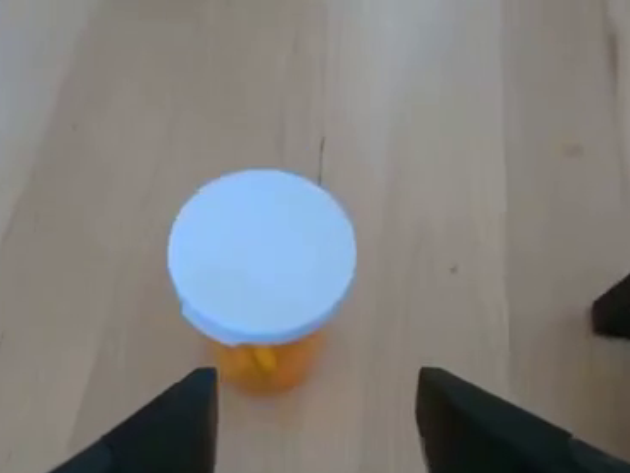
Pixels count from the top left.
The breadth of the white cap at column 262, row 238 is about 4.5 centimetres.
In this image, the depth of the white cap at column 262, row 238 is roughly 13.5 centimetres.
